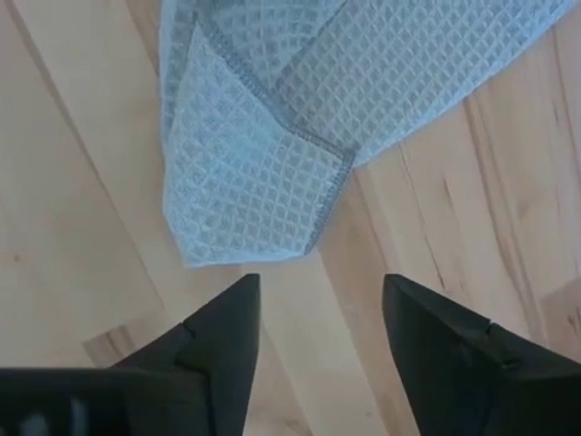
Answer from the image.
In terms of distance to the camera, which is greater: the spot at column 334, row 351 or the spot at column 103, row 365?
the spot at column 334, row 351

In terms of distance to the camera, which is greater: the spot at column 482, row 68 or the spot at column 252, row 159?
the spot at column 482, row 68

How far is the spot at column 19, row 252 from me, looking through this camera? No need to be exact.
181 mm

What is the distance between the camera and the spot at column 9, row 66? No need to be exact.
169 mm

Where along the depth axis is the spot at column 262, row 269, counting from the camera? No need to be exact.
211 mm

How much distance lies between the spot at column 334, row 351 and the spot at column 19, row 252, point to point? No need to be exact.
171 mm

